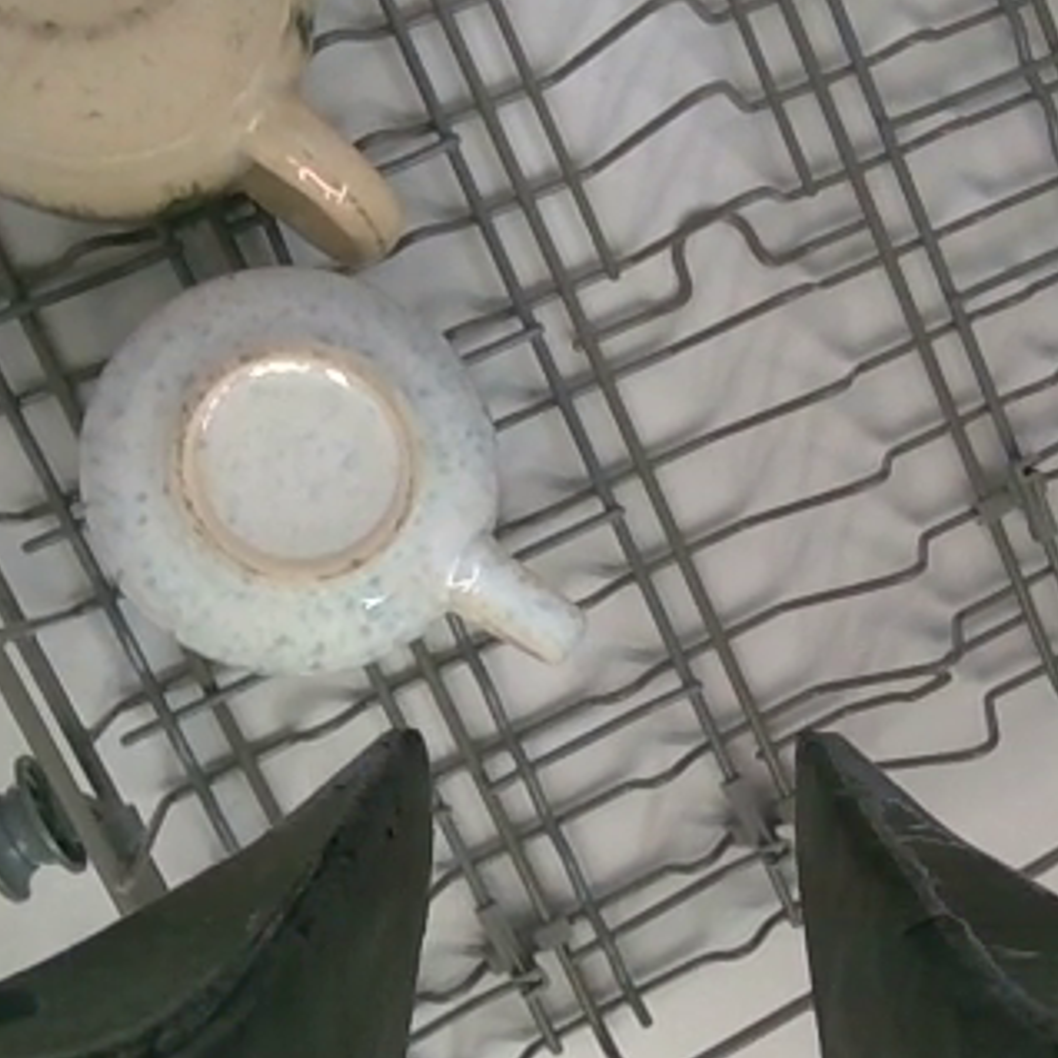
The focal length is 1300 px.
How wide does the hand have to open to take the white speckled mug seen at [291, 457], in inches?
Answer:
Probably around 3.5 in.
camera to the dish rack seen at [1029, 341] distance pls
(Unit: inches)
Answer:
Estimated at 16.9 in.
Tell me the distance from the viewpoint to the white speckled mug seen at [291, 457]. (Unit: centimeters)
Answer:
The depth is 27.7 cm.
